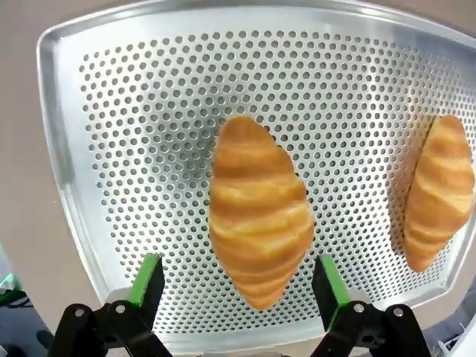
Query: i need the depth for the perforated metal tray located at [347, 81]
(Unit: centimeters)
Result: 16.8 centimeters
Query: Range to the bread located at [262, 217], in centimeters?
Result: 15.1 centimeters
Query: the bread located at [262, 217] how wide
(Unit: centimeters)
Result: 6.4 centimeters
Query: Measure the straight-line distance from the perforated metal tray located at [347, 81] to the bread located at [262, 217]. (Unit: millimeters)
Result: 111 millimeters
